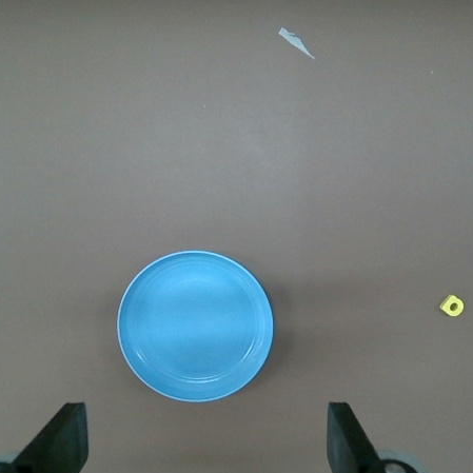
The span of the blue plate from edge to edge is 7.8 inches.
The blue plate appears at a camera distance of 21.2 inches.
